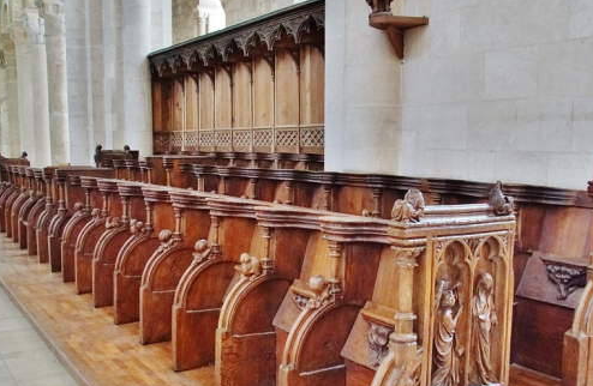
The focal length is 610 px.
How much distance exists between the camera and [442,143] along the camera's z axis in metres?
4.39

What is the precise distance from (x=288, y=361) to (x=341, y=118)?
3277 millimetres

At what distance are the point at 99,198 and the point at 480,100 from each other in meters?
3.05

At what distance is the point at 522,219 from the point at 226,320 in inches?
62.6

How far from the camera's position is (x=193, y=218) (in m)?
3.41

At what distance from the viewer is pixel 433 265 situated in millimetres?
1851

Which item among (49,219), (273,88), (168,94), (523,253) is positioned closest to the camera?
(523,253)

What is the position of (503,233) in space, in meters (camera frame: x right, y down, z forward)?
(0.72, 0.14, 2.06)

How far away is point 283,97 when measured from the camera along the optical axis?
7.35m

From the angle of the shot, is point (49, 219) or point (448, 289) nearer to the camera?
point (448, 289)

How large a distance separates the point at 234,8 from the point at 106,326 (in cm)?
765

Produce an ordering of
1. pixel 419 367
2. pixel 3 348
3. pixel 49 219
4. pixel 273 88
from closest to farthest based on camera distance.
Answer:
pixel 419 367 → pixel 3 348 → pixel 49 219 → pixel 273 88

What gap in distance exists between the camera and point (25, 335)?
4159 millimetres

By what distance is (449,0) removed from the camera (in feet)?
14.0

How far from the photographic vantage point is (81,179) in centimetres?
512

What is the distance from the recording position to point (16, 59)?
17326 mm

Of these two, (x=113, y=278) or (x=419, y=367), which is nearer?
(x=419, y=367)

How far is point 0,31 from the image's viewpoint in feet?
58.8

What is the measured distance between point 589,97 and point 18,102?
1748 centimetres

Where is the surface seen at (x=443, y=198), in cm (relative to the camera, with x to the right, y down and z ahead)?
(94, 3, 386)

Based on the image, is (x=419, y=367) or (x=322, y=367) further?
(x=322, y=367)

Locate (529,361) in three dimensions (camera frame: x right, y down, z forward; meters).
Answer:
(1.16, 0.84, 2.91)

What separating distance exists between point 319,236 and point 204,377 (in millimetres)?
1003
